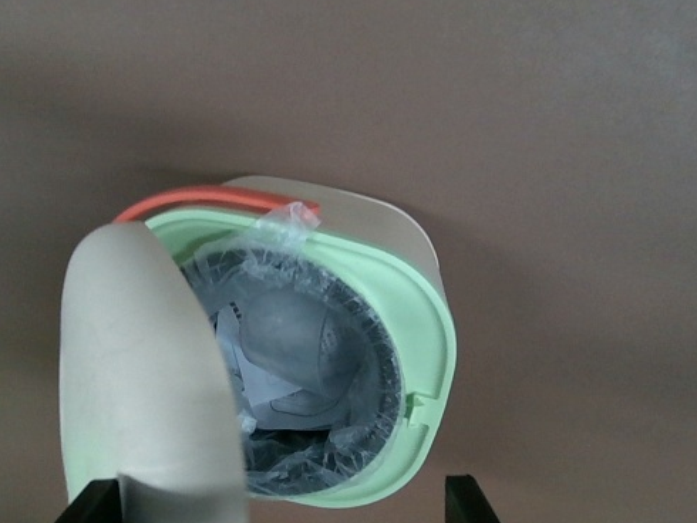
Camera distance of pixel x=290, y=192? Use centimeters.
That's 36.1 cm.

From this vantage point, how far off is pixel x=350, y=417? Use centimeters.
Approximately 27.2 cm.

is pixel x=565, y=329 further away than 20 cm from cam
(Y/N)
Y

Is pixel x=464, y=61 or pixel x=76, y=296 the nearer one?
Pixel x=76, y=296 sits closer.

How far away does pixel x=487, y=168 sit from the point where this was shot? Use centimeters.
It's about 39.7 cm away.

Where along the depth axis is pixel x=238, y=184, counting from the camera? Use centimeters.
38.6 cm, roughly.

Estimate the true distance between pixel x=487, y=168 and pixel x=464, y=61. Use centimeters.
Roughly 7.4 cm in a straight line.

